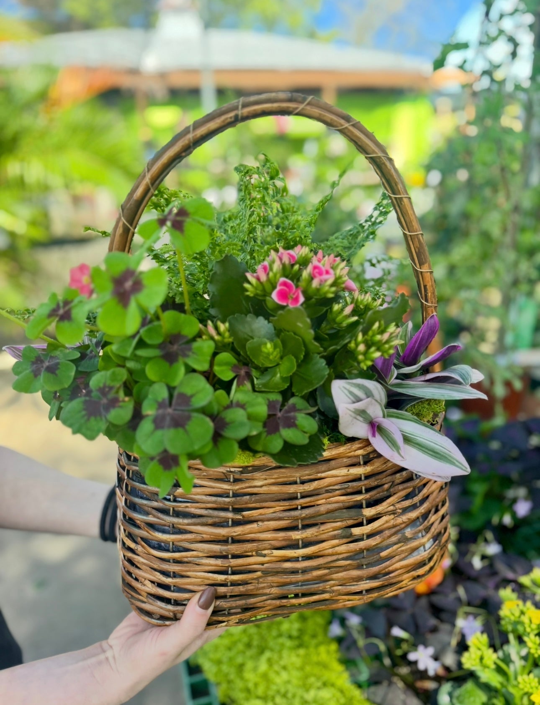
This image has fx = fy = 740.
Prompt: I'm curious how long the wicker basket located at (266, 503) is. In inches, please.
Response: roughly 16.7 in

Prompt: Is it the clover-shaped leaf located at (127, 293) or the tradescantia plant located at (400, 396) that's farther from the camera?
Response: the tradescantia plant

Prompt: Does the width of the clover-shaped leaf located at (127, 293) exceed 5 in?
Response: nope

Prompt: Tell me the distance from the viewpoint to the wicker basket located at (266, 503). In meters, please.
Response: roughly 0.578 m

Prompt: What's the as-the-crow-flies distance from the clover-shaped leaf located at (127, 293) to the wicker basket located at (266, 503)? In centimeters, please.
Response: roughly 19.6 cm

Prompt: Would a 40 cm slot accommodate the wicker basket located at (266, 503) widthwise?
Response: yep

